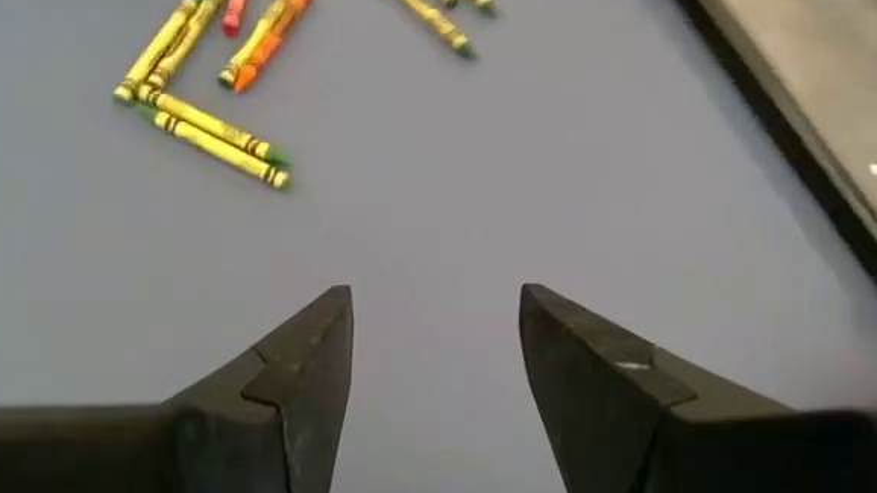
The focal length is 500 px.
- Would the gripper's fingertips need to travel 10 centimeters or less in a straight line to reach the orange crayon at column 267, row 46? True or false?
- False.
- Does the yellow crayon at column 170, row 29 show up to the left of the hand in the frame? True or false?
- True.
- If the gripper has to avoid the yellow crayon at column 170, row 29, which way should it move vertically in the image, up or down?
- Down.
